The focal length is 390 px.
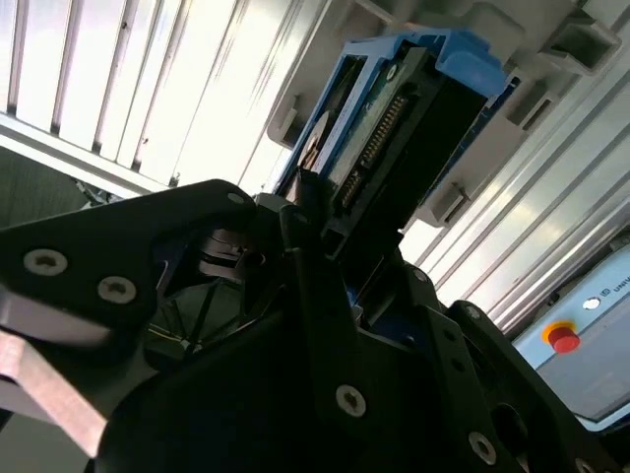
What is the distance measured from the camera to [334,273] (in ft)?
0.312

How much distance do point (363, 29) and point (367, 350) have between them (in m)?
0.300

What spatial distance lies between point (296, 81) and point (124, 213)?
0.947 ft

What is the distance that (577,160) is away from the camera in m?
0.379

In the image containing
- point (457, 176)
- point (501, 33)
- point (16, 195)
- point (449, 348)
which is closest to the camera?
point (449, 348)

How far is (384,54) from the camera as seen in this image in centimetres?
13.8

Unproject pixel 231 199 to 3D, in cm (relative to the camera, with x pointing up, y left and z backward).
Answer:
(1.0, 2.3, -10.9)

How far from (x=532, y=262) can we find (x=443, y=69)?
1.359ft

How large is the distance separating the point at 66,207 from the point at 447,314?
5.105ft

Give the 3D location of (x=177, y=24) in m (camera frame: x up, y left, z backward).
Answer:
(0.177, 0.114, -0.326)

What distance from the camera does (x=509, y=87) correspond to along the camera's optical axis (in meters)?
0.315

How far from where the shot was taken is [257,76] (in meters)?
0.346

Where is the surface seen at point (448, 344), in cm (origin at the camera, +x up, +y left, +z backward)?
(-2.6, -3.2, -9.1)

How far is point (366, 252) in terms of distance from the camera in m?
0.125

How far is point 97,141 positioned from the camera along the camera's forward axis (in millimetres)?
384

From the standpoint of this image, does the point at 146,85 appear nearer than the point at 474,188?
Yes

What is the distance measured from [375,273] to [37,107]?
0.389 m

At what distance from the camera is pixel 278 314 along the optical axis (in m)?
0.087

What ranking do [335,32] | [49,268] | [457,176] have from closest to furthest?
[49,268], [335,32], [457,176]

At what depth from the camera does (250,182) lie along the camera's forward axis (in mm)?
401

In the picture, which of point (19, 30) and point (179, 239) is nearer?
point (179, 239)

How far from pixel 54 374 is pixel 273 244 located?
0.063 meters

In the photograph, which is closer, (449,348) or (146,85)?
(449,348)
